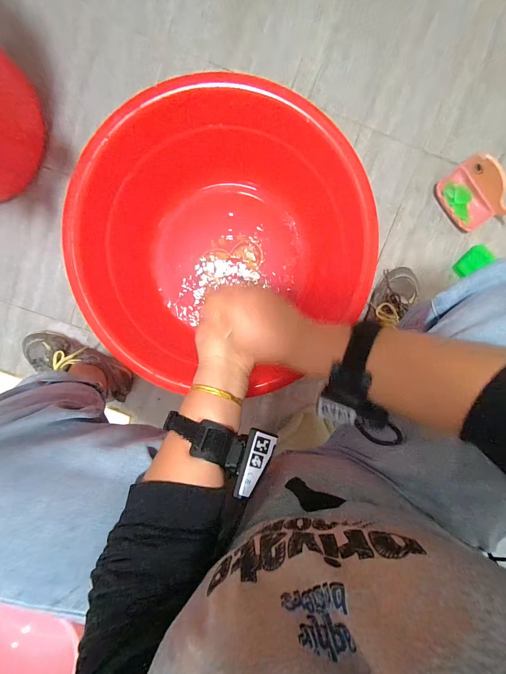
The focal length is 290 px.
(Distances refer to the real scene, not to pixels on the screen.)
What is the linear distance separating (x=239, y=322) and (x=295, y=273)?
374 mm

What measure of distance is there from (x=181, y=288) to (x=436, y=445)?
1.763 ft

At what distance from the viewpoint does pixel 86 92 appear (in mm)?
591

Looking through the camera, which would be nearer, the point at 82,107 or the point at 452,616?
the point at 452,616

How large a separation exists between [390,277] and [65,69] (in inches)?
29.81

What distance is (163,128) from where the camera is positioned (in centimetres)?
46.6

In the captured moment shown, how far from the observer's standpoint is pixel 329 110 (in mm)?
593

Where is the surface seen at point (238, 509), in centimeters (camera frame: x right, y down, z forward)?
(-1.5, 17.5, 29.4)

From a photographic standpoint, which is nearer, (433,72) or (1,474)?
(1,474)

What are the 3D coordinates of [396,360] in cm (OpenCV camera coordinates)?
(11.8, 2.0, 23.9)

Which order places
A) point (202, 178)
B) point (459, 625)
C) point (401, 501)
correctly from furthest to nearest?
point (202, 178), point (401, 501), point (459, 625)

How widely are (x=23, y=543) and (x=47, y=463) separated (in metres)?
0.059

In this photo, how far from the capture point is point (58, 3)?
1.964 feet

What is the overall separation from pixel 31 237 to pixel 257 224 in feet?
1.539

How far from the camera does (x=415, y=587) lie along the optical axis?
0.488 feet

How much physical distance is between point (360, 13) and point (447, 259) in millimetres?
497

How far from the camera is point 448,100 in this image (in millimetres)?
586

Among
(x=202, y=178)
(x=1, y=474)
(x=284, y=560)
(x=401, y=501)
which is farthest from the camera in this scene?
(x=202, y=178)

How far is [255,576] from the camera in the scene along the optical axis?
181 mm

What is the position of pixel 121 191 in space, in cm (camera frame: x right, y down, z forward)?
(-22.0, -24.4, 50.1)

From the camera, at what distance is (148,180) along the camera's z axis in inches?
20.69

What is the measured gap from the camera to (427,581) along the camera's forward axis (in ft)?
0.489

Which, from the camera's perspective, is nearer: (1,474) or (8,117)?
(1,474)
